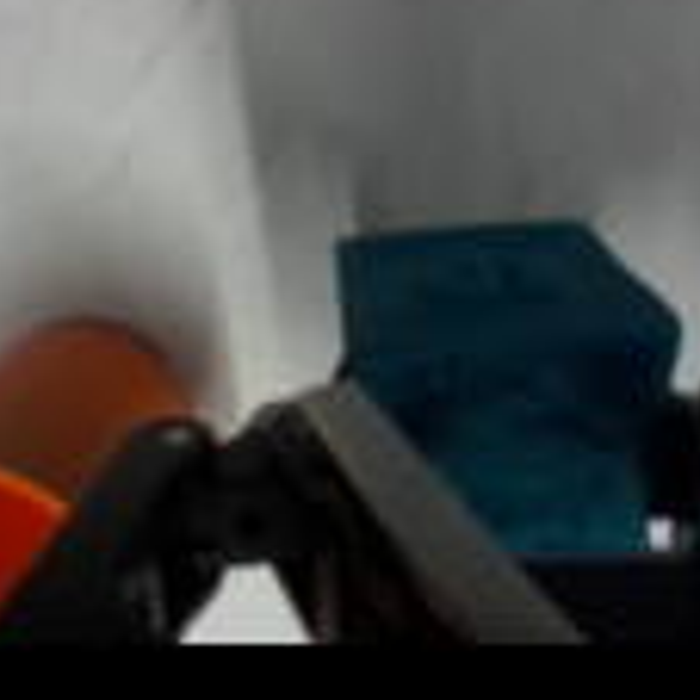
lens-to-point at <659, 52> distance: 171 millimeters
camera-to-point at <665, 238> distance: 191 millimeters
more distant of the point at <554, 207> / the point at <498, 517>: the point at <554, 207>
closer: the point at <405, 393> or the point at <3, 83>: the point at <405, 393>
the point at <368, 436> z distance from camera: 101 millimeters
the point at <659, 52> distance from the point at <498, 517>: 116 millimeters
